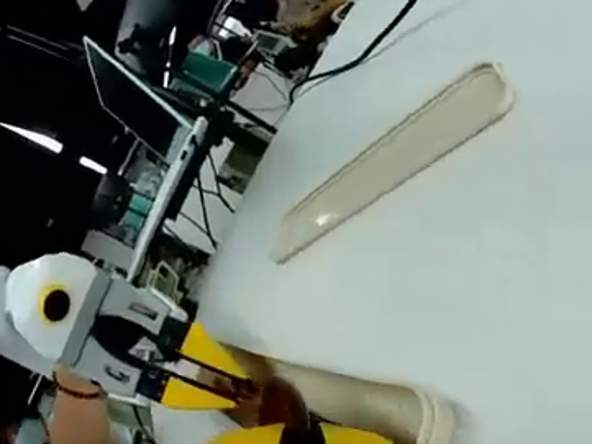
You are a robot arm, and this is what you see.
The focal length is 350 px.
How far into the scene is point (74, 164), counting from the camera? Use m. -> 3.870 m
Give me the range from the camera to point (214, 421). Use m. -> 0.256 m
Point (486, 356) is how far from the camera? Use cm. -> 11.2 cm
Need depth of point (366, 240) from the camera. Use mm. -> 228 mm
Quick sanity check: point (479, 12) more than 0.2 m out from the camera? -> yep
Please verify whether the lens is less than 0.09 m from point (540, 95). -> nope
